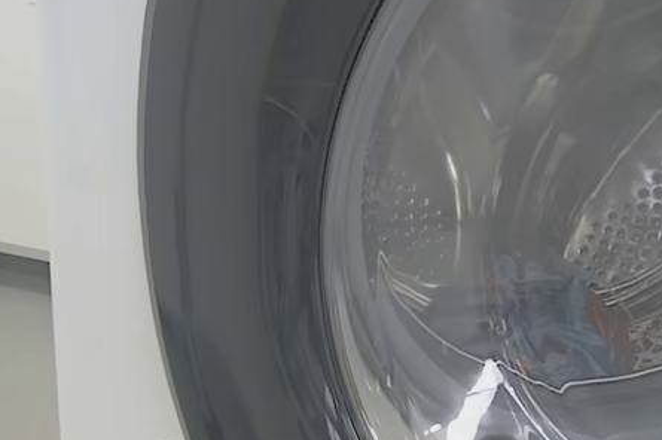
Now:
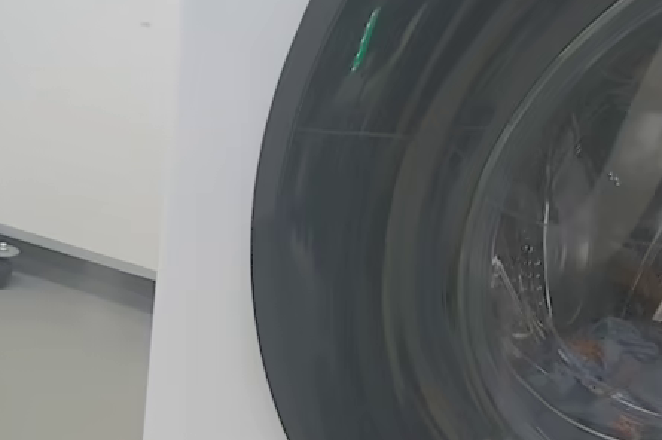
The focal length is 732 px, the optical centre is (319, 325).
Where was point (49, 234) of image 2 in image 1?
out of view
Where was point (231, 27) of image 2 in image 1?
out of view
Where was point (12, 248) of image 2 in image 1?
out of view
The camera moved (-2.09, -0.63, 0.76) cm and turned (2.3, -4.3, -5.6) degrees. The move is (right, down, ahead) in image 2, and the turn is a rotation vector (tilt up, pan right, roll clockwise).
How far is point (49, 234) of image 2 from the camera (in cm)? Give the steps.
Match in image 1: out of view, so can't triangulate
Depth ≈ 105.5 cm
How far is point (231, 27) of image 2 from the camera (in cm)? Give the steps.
Match in image 1: out of view, so can't triangulate
Depth ≈ 30.4 cm
